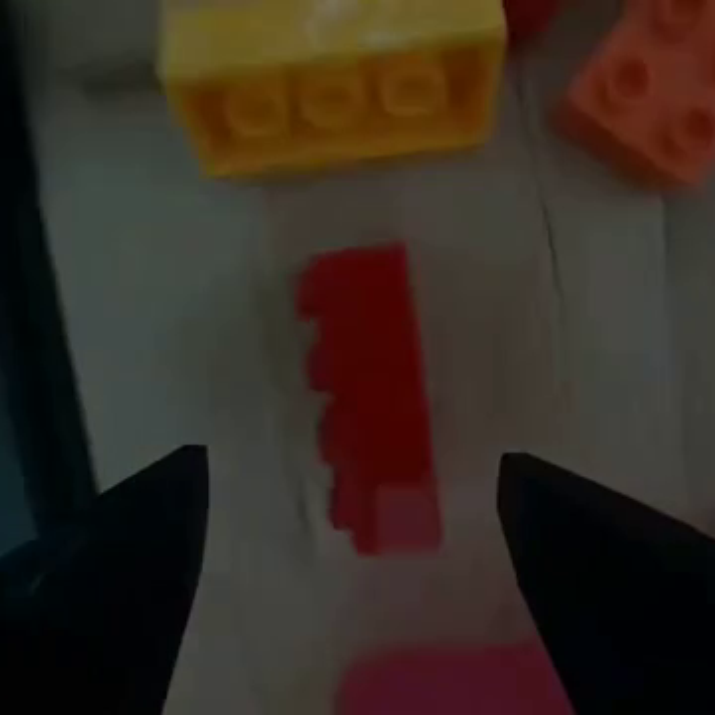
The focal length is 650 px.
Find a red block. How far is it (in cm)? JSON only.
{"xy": [354, 290], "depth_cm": 12.8}
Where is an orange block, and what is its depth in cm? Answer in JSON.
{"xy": [694, 58], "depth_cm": 12.4}
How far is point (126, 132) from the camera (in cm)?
15.9
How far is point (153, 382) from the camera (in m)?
0.170
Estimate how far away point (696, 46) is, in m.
0.123
